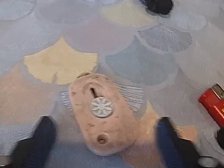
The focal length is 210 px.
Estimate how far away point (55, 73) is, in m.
0.149
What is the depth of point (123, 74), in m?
0.155
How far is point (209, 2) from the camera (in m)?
0.244
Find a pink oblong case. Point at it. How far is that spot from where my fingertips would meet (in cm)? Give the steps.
Where the fingertips would meet: at (103, 121), depth ~ 13.1 cm
Pink oblong case: at (101, 113), depth ~ 12.6 cm
Forward = object depth - fingertip depth = 12.6 - 13.1 = -0.5 cm
Right of the fingertips ~ -0.1 cm
Down from the fingertips ~ -0.6 cm
Distance = sqrt(forward**2 + right**2 + down**2) = sqrt((-0.5)**2 + (-0.1)**2 + (-0.6)**2) = 0.8 cm
